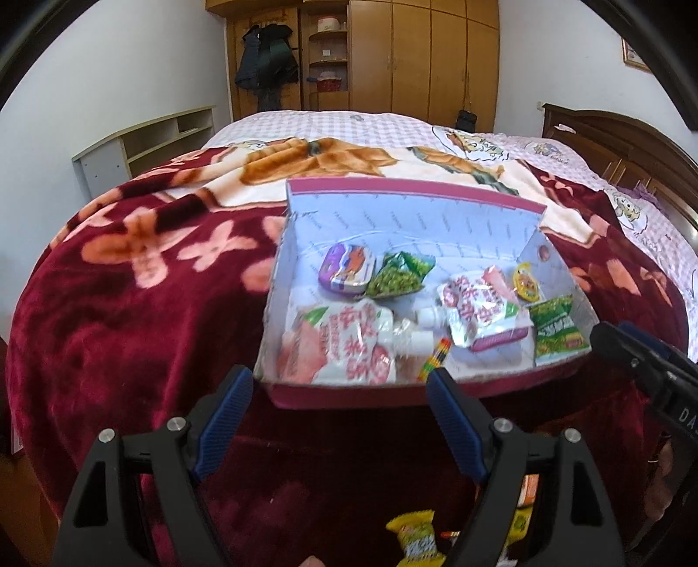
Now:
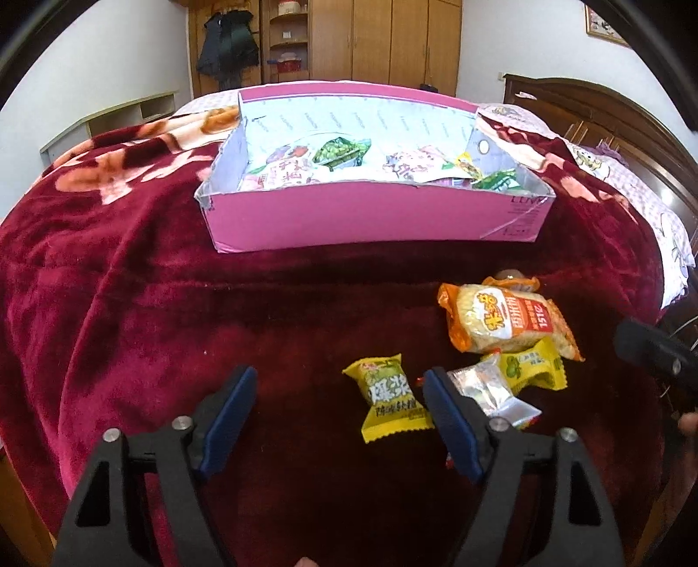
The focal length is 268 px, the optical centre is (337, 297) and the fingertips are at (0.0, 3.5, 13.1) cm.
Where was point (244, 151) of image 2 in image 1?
[294, 251]
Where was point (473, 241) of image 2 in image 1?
[522, 390]
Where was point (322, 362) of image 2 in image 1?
[370, 515]
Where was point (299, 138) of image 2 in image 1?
[355, 236]
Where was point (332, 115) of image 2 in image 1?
[393, 215]
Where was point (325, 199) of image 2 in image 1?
[391, 400]
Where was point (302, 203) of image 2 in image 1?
[368, 399]
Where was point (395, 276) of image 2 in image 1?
[443, 443]
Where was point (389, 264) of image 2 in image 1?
[440, 431]
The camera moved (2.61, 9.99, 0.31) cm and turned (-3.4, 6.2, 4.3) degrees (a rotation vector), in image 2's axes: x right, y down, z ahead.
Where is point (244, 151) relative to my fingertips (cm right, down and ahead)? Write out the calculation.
In image 1: (294, 251)
Lens distortion: too large to triangulate
Depth ≈ 24.0 cm
Right of the camera ≈ -9.9 cm
Down from the camera ≈ -15.5 cm
Offset = (right, down, depth) - fingertips = (-9.9, -15.5, 24.0) - (0.0, 3.5, 13.1) = (-9.9, -19.0, 10.9) cm
Between the fingers? no
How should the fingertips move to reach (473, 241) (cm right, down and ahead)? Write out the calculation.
In image 1: (522, 390)
Lens distortion: too large to triangulate
Depth ≈ 18.8 cm
Right of the camera ≈ 10.8 cm
Down from the camera ≈ -4.4 cm
Offset = (right, down, depth) - fingertips = (10.8, -4.4, 18.8) - (0.0, 3.5, 13.1) = (10.8, -7.9, 5.7) cm
Between the fingers? no
